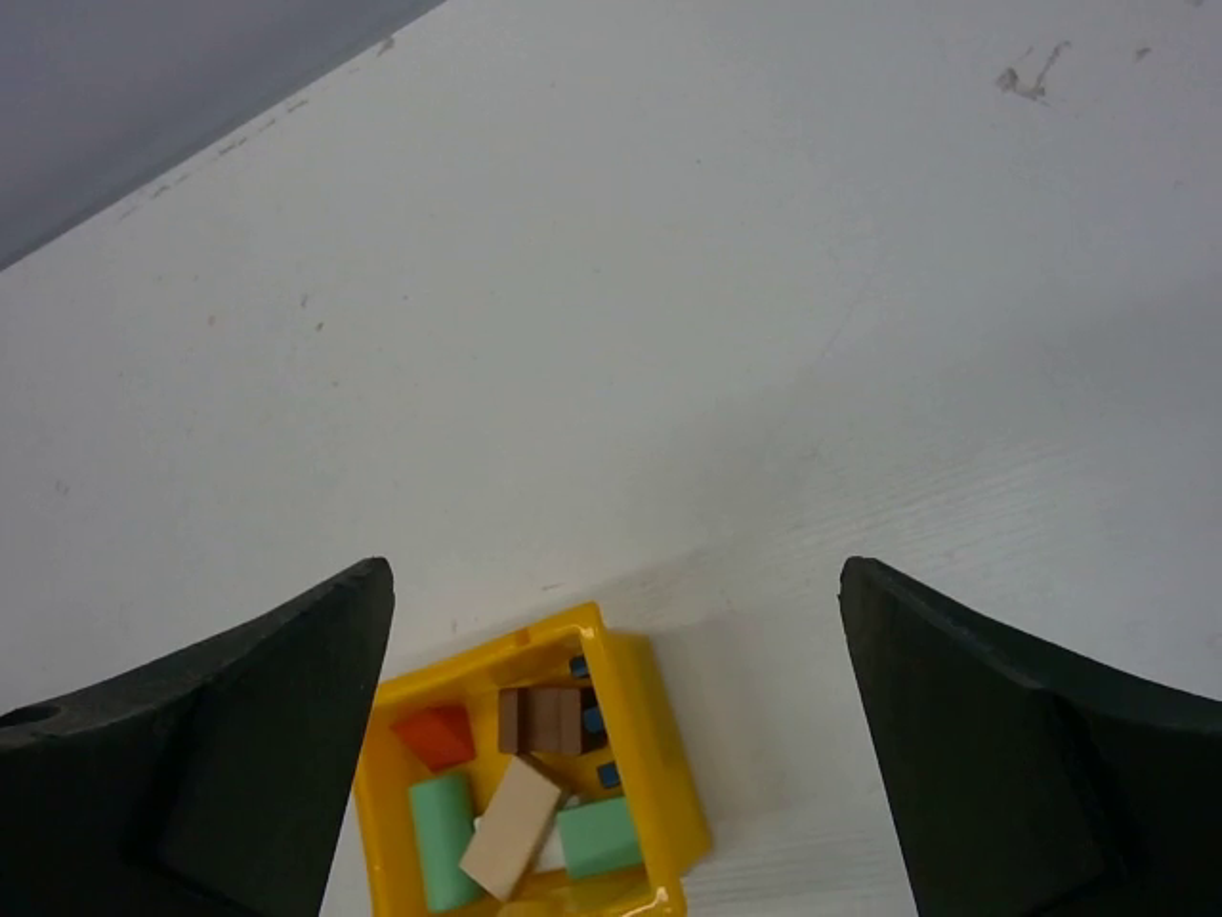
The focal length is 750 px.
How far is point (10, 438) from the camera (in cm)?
63.6
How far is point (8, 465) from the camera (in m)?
0.629
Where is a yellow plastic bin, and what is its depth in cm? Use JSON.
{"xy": [531, 654], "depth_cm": 33.0}
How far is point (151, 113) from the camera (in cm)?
59.4
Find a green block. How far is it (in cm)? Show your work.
Position in the image: (600, 845)
Edges: (590, 805), (606, 872)
Apparent size = √((606 − 590)² + (872 − 805)²) = 69 px
True size ≈ 2.8 cm
Distance from the camera = focal length × true size ÷ apparent size = 750 × 2.8 ÷ 69 = 30.4 cm
